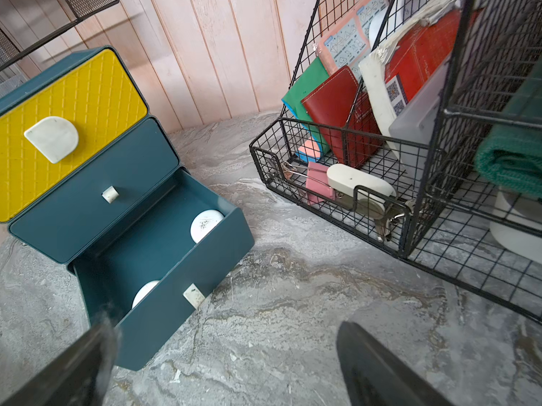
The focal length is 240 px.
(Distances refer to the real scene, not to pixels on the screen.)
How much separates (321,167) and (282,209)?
7.0 cm

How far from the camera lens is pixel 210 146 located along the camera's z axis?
0.481 meters

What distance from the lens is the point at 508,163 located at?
0.171m

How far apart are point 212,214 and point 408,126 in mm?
222

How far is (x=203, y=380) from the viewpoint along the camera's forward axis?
0.225m

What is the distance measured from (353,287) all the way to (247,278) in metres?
0.108

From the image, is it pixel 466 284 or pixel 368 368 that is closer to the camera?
pixel 368 368

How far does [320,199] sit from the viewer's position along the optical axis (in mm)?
302

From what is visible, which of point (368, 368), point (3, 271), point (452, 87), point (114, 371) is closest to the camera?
point (368, 368)

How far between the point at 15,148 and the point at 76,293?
0.777 feet

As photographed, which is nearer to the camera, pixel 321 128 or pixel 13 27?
pixel 321 128

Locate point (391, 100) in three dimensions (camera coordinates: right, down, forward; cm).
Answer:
(11.2, -9.2, 25.4)

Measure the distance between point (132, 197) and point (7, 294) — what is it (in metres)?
0.366

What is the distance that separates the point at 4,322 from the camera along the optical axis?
332mm

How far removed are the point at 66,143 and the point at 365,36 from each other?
38.2 cm

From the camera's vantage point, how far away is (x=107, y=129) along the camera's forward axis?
0.232 meters

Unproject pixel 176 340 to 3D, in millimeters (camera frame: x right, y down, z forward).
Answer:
(-104, 141, 254)

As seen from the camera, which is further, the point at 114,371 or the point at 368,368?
the point at 114,371

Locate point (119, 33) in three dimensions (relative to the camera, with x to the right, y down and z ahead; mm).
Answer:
(-332, -349, 474)

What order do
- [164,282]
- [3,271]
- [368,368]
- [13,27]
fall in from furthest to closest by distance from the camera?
[13,27] > [3,271] > [164,282] > [368,368]

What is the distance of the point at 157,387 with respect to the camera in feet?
0.754

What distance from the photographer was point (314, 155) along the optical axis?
1.145 ft

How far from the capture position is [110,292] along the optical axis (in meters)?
0.296
